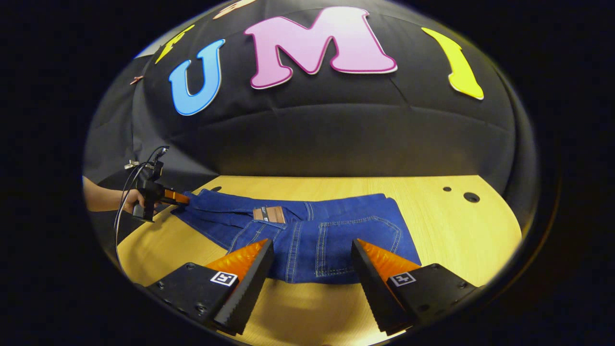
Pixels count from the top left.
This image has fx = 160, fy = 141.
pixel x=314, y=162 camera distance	18 in
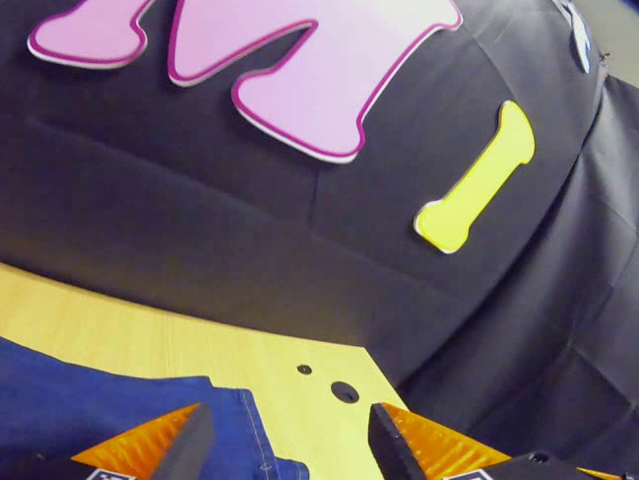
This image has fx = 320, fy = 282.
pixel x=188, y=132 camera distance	10 in
